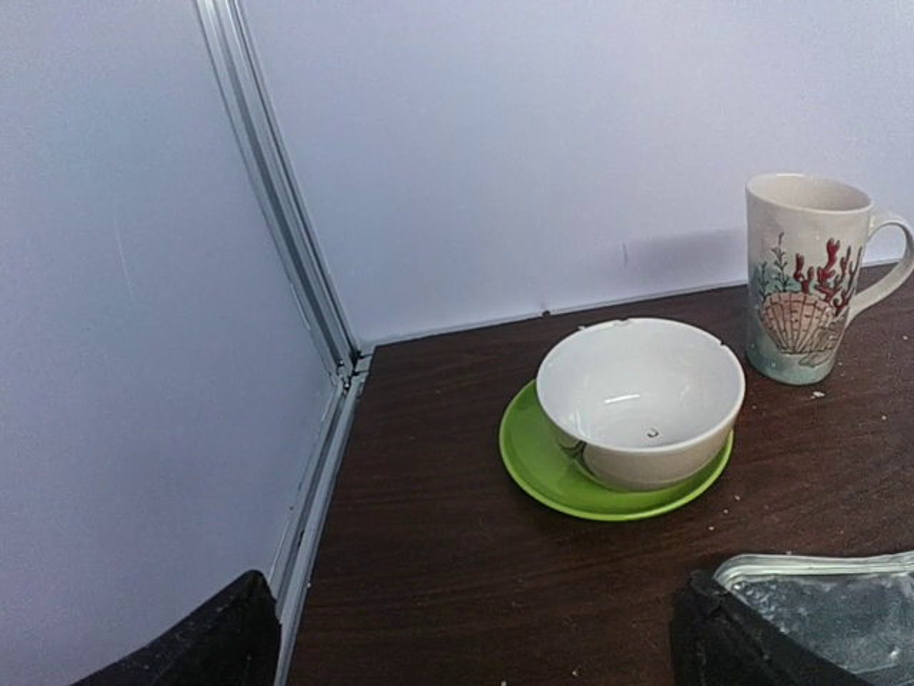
Suppose another picture is butted against this photo's right edge. Is the shell-patterned mug nearer that shared border than the opposite edge? Format: JSON
Answer:
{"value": "yes"}
If each half of the frame held a separate inventory, which half's inventory, right or left, would be missing the shell-patterned mug? Format: JSON
Answer:
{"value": "left"}
